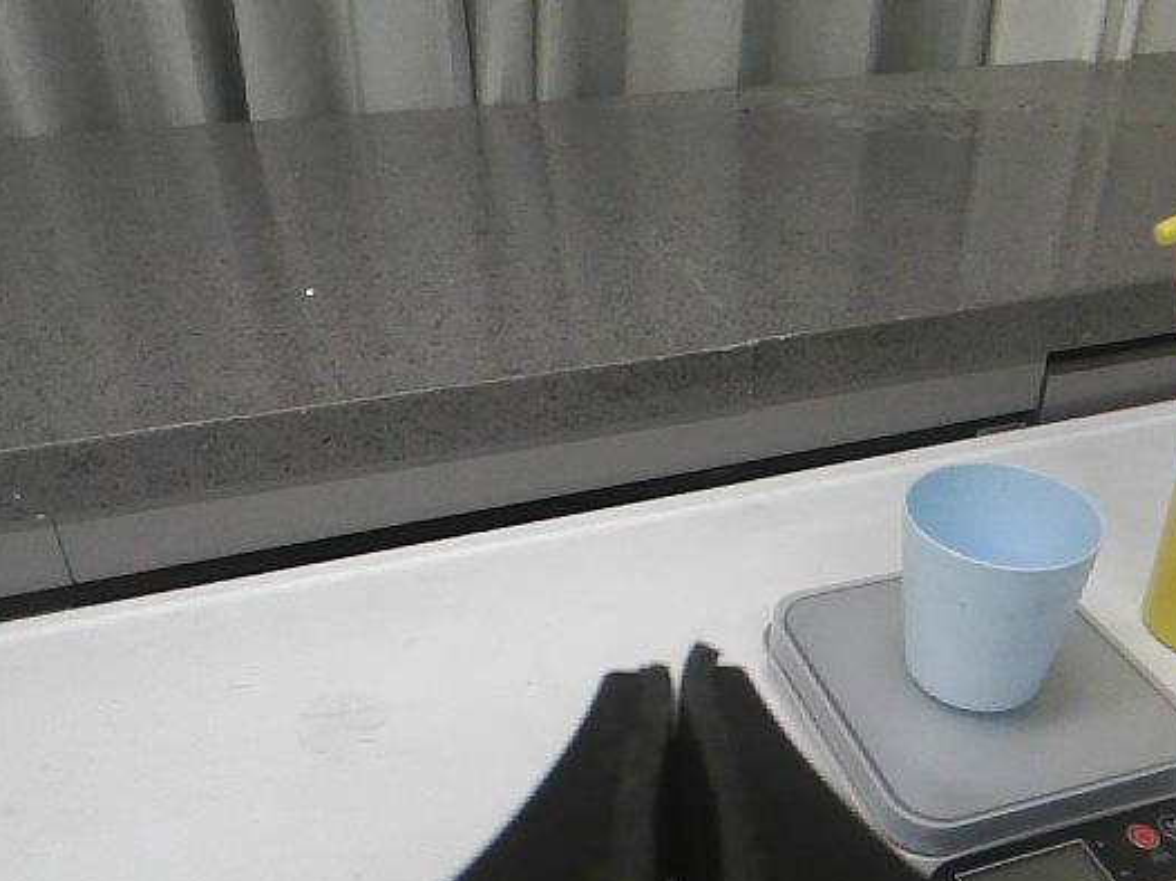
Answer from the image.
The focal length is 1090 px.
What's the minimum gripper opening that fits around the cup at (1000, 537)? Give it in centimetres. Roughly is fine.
about 7 cm

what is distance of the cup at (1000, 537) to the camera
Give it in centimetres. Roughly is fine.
about 47 cm

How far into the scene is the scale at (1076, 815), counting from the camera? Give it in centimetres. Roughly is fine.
about 43 cm

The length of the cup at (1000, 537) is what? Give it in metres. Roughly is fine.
about 0.10 m

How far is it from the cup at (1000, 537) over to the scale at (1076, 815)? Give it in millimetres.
about 114 mm

